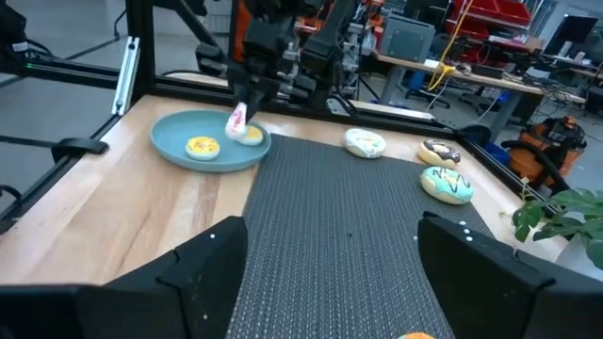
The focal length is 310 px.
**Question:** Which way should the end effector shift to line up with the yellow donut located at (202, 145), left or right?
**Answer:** That's left.

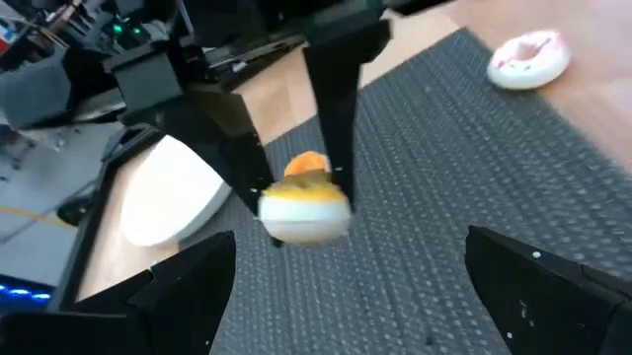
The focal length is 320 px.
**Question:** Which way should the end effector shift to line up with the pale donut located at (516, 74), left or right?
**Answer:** That's right.

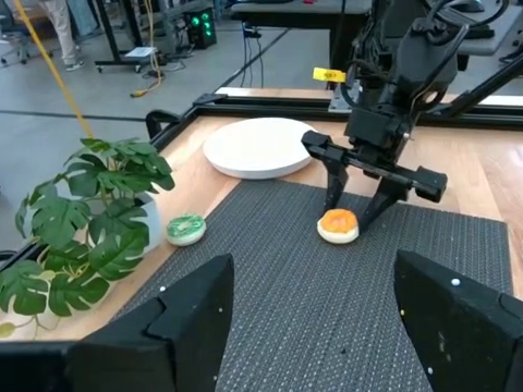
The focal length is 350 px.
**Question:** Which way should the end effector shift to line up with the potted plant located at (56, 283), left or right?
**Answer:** That's left.

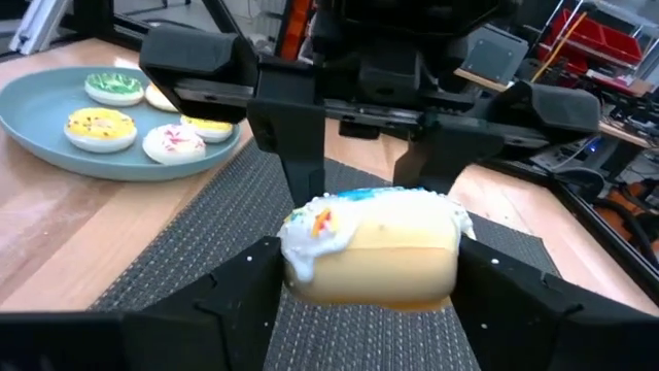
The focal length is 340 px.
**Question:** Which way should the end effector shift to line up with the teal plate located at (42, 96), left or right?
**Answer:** That's left.

